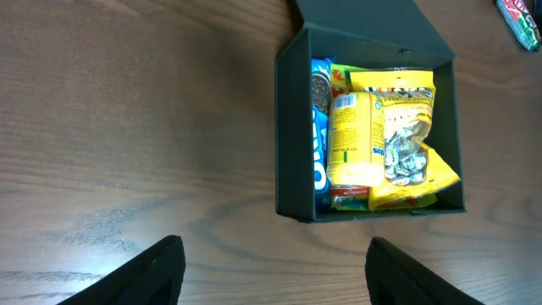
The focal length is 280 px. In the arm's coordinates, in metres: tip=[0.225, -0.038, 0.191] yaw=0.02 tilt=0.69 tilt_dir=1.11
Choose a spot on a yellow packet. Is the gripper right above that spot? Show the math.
Yellow packet: at (418, 174)
Spot straight below the gripper: (201, 211)
Gap right in the picture ≈ 0.229 m
Gap up in the picture ≈ 0.040 m
Picture right, in the arm's axes = (cos(yaw), sin(yaw)) = (cos(0.02), sin(0.02)) = (1.000, 0.020)
Picture up, in the arm's axes = (-sin(yaw), cos(yaw)) = (-0.020, 1.000)
Move = gap right × picture right + gap up × picture up = 0.229 × (1.000, 0.020) + 0.040 × (-0.020, 1.000) = (0.228, 0.045) m
Goal = tip + move = (0.225, -0.038) + (0.228, 0.045) = (0.453, 0.007) m
Distance to move = √(0.228² + 0.045²) = 0.232 m
Lined up (within 0.02 m)? 0.232 ≥ 0.02, so no
